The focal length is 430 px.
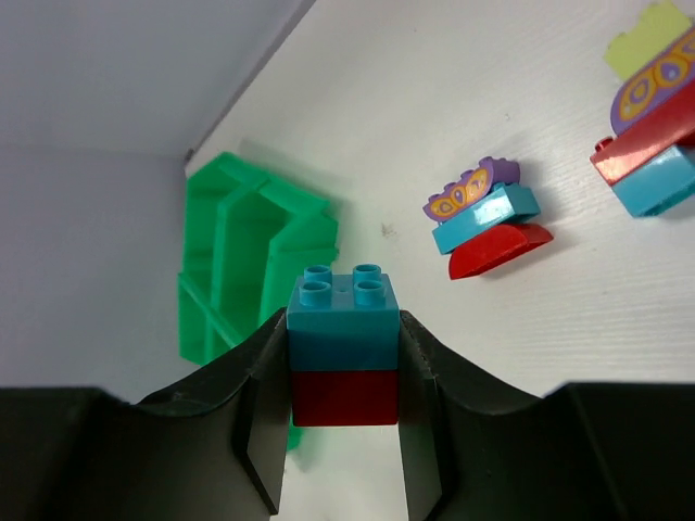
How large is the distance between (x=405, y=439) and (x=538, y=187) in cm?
21.4

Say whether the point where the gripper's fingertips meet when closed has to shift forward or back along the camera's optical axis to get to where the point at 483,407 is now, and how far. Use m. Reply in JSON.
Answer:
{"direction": "back", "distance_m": 0.085}

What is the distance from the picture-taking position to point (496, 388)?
79 mm

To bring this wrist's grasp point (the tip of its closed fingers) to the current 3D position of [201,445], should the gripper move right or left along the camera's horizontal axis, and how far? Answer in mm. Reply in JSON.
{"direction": "left", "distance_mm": 19}

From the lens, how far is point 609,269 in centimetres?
24.2

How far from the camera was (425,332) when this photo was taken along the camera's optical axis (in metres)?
0.12

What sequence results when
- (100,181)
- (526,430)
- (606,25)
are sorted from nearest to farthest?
(526,430)
(606,25)
(100,181)

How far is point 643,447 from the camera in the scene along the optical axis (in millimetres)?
30

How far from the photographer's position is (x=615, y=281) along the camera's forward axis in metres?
0.24

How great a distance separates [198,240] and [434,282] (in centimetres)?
37.2

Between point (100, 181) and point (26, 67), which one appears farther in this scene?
point (100, 181)

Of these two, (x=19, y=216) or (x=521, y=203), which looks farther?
(x=19, y=216)

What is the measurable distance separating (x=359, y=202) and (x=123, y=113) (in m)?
0.46

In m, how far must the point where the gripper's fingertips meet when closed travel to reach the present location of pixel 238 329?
0.36

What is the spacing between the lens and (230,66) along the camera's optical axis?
593 millimetres

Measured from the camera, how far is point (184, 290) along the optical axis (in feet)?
1.97

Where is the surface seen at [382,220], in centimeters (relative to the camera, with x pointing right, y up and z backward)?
(3.5, 3.4, -38.7)

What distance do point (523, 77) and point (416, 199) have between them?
11.9 centimetres

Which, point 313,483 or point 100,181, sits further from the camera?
point 100,181

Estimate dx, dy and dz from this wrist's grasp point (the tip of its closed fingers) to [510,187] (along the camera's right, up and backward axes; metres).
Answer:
(0.102, 0.065, -0.111)

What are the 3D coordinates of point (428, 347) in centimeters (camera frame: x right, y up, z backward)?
(2.1, -2.2, -10.4)

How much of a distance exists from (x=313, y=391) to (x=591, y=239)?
0.668 ft

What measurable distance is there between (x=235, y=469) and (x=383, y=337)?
5.9cm

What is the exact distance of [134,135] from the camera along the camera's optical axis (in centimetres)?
72.0

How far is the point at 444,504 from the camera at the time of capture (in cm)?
7.1

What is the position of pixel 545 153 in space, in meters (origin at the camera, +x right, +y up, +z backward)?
(0.126, 0.066, -0.266)

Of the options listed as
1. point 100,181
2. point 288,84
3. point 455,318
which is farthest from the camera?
point 100,181
